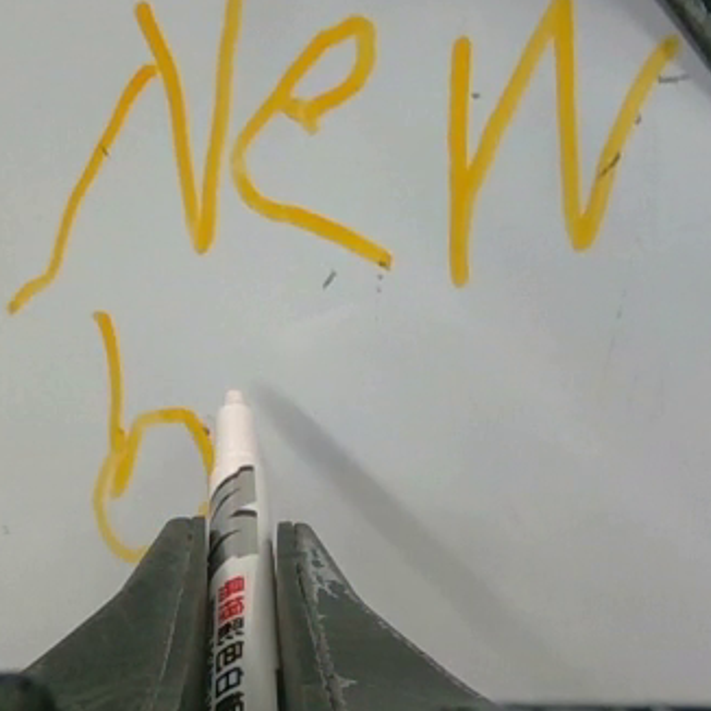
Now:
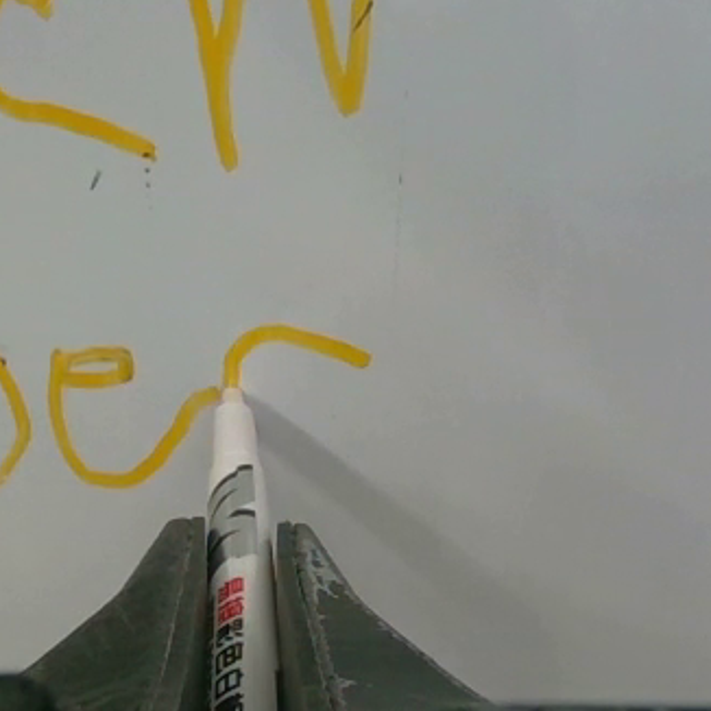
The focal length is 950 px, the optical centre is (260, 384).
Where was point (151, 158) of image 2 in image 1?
[386, 266]
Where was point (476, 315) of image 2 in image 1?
[671, 446]
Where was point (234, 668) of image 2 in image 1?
on the gripper
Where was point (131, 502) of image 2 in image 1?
hidden
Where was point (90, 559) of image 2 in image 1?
hidden
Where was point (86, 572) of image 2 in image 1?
hidden
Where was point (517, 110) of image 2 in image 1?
out of view
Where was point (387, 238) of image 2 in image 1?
[597, 366]
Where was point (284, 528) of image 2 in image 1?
on the gripper
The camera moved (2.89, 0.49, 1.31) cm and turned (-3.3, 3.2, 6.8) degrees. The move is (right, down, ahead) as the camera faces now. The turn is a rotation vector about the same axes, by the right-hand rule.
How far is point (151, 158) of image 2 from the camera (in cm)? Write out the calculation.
In image 1: (386, 266)
Lens distortion: small
With the camera's turn undone = (386, 266) rotated by (3.3, -3.2, -6.8) degrees = (315, 200)
Shift in x = 315 - 151 = 164 px
Pixels from centre = 315 - 260 = 55 px
Depth = (focal length * move right - pixels from centre * move ahead) / shift = (950 * 2.89 - 55 * 1.31) / 164 = (2745.5 - 72.05) / 164 = 2673.45 / 164 = 16.3 cm
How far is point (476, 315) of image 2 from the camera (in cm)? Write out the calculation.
In image 1: (671, 446)
Lens distortion: small
With the camera's turn undone = (671, 446) rotated by (3.3, -3.2, -6.8) degrees = (610, 346)
Shift in x = 610 - 476 = 134 px
Pixels from centre = 610 - 260 = 350 px
Depth = (focal length * move right - pixels from centre * move ahead) / shift = (950 * 2.89 - 350 * 1.31) / 134 = (2745.5 - 458.5) / 134 = 2287 / 134 = 17.1 cm
